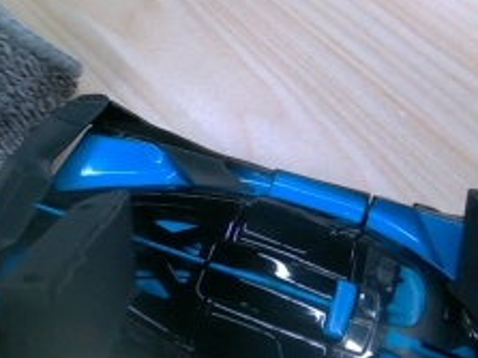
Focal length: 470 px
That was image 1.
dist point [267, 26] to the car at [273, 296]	12 centimetres.
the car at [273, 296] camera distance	9 centimetres.
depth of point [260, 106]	16 centimetres.
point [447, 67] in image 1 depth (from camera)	16 centimetres.
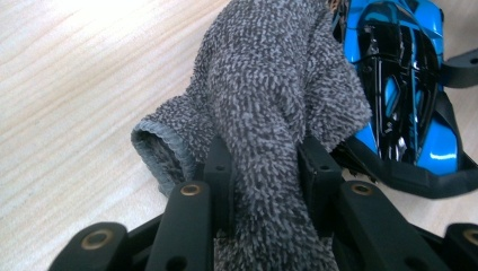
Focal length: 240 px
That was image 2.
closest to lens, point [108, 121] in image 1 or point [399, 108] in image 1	Point [108, 121] in image 1.
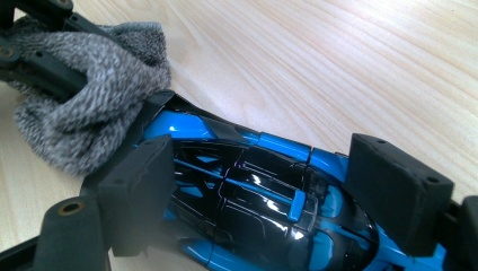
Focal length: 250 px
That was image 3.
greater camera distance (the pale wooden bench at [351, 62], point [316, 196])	The pale wooden bench at [351, 62].
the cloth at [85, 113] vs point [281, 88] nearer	The cloth at [85, 113].
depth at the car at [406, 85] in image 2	12 centimetres.
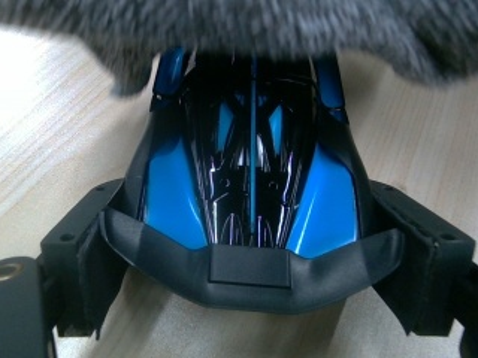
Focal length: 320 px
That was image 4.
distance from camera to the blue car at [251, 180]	7 centimetres.
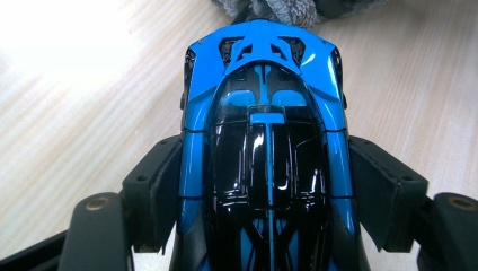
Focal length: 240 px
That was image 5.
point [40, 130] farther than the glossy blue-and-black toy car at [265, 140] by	8 centimetres.
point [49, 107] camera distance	16 centimetres.
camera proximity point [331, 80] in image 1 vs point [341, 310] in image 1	Point [341, 310] in image 1.
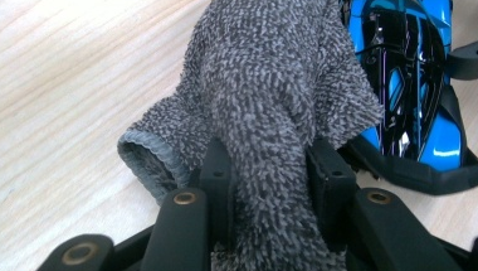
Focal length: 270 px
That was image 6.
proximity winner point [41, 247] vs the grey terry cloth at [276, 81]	The grey terry cloth at [276, 81].
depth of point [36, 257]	11 centimetres.
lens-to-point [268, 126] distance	7 centimetres.
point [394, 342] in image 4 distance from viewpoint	10 centimetres.
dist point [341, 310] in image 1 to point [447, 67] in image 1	10 centimetres.
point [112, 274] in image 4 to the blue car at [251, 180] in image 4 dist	4 centimetres.
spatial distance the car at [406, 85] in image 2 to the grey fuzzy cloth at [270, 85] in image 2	8 centimetres.
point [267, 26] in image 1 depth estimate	17 centimetres.
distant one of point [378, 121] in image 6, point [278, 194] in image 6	Point [378, 121] in image 6.
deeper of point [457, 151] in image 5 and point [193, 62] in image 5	Point [457, 151] in image 5.
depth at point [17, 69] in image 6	13 centimetres.
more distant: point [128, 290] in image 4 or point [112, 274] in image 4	Point [128, 290] in image 4.
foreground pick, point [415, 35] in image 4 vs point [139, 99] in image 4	Point [415, 35] in image 4.
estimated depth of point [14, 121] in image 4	12 centimetres.
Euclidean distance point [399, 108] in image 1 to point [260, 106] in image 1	5 centimetres.
